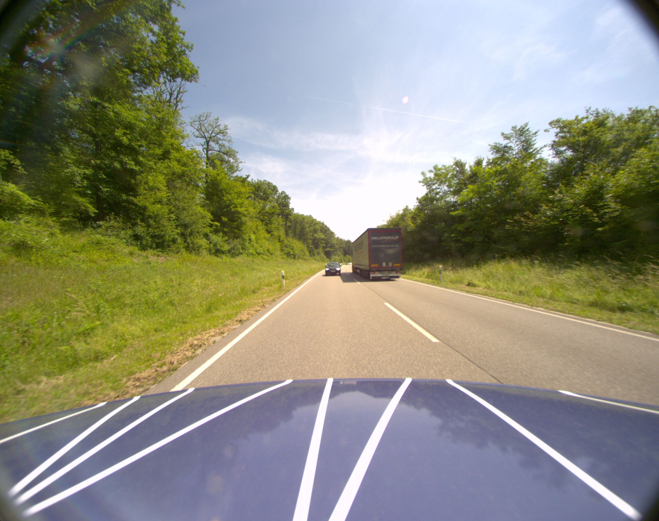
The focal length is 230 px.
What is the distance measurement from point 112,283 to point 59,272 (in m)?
1.38

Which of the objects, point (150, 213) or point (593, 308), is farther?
point (150, 213)

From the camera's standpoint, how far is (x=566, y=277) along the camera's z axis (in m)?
10.1

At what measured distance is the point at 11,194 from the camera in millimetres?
8358

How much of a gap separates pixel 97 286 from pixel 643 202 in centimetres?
2243

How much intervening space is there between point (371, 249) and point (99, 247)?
14604mm

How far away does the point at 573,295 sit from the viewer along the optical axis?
7813 millimetres

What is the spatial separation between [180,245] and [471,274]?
2038cm

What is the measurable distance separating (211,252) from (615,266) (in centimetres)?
2395

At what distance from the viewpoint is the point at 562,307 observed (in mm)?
7370

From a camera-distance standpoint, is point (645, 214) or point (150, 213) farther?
point (150, 213)

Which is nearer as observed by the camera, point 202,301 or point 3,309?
point 3,309

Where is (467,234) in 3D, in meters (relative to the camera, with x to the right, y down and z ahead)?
(14.56, -3.04, 24.71)

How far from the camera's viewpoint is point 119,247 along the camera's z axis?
11246 mm

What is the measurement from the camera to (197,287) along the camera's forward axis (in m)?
11.1

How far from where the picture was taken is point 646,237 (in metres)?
10.3

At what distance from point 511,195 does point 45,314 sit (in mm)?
29595

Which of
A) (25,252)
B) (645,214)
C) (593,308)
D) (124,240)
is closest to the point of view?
(593,308)

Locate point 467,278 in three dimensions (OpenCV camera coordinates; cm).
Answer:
(878, 97, 1484)

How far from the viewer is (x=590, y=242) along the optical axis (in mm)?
11612

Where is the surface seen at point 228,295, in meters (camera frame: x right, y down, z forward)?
(-4.41, 1.41, 9.97)

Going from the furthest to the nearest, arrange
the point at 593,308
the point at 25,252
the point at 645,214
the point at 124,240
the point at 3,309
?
the point at 124,240, the point at 645,214, the point at 25,252, the point at 593,308, the point at 3,309

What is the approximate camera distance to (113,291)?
25.8ft
